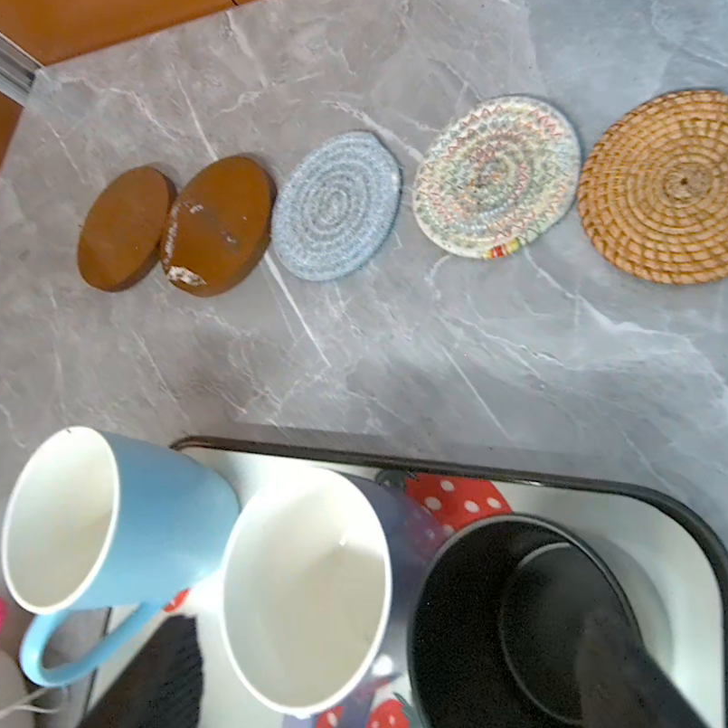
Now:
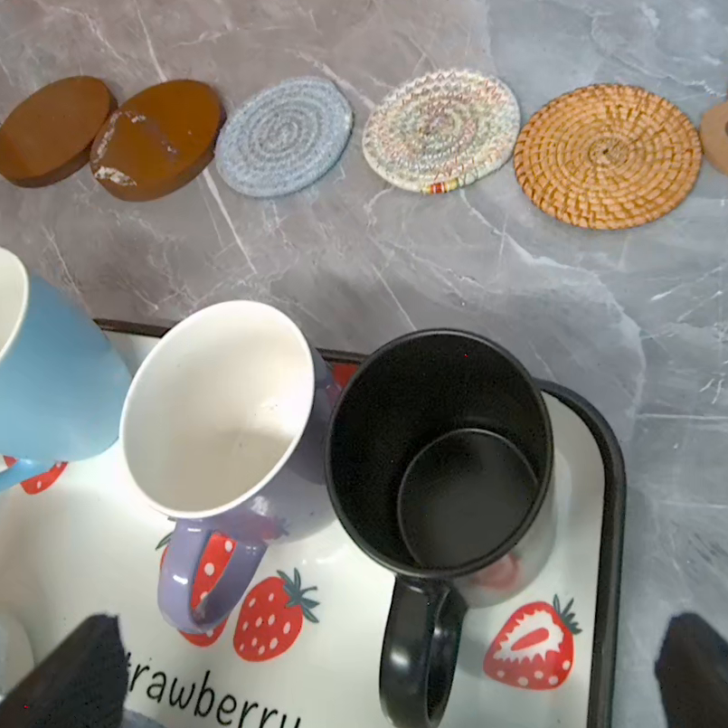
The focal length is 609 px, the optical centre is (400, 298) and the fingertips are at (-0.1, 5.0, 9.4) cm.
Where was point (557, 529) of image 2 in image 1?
[674, 648]
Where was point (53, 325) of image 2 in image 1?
[148, 479]
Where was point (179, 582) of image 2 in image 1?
out of view
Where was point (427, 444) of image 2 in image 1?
[517, 568]
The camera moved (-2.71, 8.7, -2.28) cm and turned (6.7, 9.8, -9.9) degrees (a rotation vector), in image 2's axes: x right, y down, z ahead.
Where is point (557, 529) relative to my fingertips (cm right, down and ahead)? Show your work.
Same point in image 1: (674, 648)
Lens distortion: small
Without the rotation = (674, 648) rotated by (-6.7, -9.8, 9.9) degrees = (503, 763)
Parallax in y = 763 - 529 = 234 px
Pixels from centre = 763 - 298 = 465 px
Depth = (focal length * move down - pixels from centre * move ahead) / parallax = (609 * 8.7 - 465 * (-2.28)) / 234 = (5298.3 - (-1060.2)) / 234 = 6358.5 / 234 = 27.2 cm
Right of the camera ≈ 7.0 cm
Down from the camera ≈ 9.7 cm
From the fingertips = (right, down, depth) - fingertips = (7.0, 9.7, 27.2) - (-0.1, 5.0, 9.4) = (7.1, 4.7, 17.8) cm
Between the fingers? no
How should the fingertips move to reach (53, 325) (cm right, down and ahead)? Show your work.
Same point in image 1: (148, 479)
Lens distortion: small
Without the rotation = (148, 479) rotated by (-6.7, -9.8, 9.9) degrees = (-38, 519)
Parallax in y = 519 - 325 = 194 px
Pixels from centre = 519 - 298 = 221 px
Depth = (focal length * move down - pixels from centre * move ahead) / parallax = (609 * 8.7 - 221 * (-2.28)) / 194 = (5298.3 - (-503.88)) / 194 = 5802.18 / 194 = 29.9 cm
Right of the camera = (x - centre x) * depth / focal length = (53 - 400) * 29.9 / 609 = -17.0 cm
Down from the camera = (y - centre y) * depth / focal length = (325 - 298) * 29.9 / 609 = 1.3 cm
From the fingertips = (right, down, depth) - fingertips = (-17.0, 1.3, 29.9) - (-0.1, 5.0, 9.4) = (-16.9, -3.7, 20.5) cm
Between the fingers? no
